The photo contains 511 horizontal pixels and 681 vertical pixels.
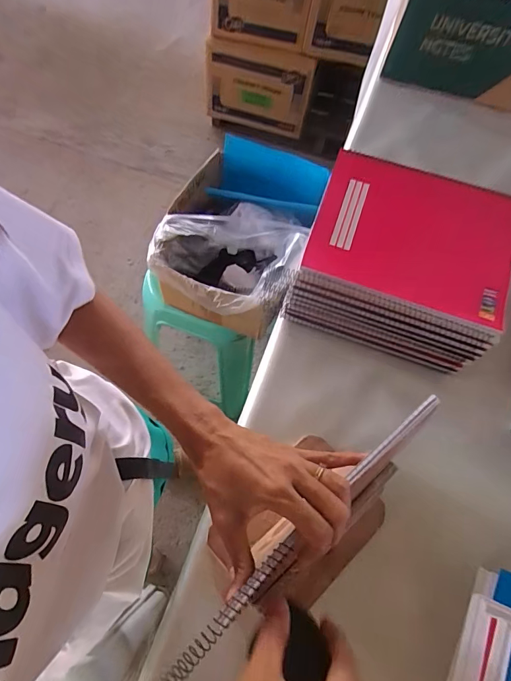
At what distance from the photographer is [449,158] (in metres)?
0.752

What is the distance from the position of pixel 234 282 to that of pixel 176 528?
2.643ft

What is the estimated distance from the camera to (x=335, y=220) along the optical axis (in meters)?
0.579

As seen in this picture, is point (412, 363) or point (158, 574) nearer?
point (412, 363)

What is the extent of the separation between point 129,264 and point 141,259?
4.9 cm

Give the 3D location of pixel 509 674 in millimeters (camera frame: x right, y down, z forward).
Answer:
(216, 294, 349)

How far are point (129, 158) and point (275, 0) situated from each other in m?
0.730

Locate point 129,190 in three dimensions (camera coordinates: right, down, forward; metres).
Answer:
(-0.484, -0.535, 1.483)

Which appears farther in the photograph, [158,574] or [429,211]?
[158,574]

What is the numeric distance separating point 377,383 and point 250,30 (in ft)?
4.035

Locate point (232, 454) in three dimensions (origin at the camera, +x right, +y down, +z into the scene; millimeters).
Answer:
(-22, 95, 312)

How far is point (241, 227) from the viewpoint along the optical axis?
748mm

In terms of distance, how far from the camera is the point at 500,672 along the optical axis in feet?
1.160

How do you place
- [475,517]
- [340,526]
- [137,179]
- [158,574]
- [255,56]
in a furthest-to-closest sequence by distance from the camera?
[137,179] > [255,56] > [158,574] > [475,517] > [340,526]

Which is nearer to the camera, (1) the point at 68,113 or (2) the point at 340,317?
(2) the point at 340,317

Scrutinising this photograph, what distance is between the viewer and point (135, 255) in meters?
1.430

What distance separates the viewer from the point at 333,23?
48.01 inches

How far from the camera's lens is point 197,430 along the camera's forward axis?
0.324m

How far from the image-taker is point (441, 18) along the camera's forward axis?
0.672m

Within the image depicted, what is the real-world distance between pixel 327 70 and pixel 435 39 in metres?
0.836

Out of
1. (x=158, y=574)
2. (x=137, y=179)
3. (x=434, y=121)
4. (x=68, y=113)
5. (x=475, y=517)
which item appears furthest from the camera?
(x=68, y=113)

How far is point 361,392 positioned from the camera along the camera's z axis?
1.811ft

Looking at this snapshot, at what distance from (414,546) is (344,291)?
32.2 cm
